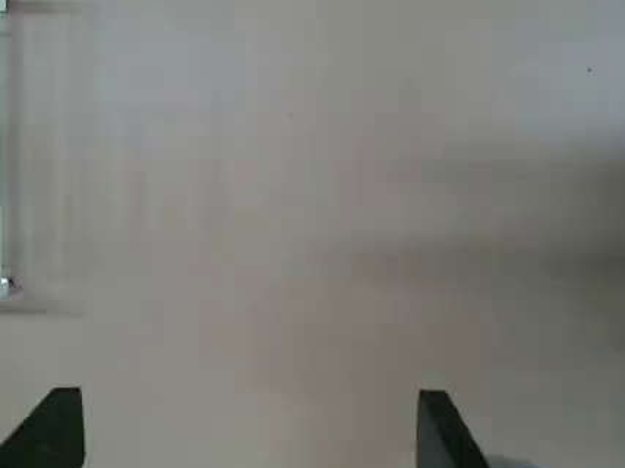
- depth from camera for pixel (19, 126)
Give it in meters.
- 0.582 meters
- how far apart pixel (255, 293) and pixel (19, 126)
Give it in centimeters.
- 30.8 centimeters
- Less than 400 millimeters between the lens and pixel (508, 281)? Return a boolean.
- false
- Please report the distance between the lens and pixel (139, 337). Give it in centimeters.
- 63.2 centimeters
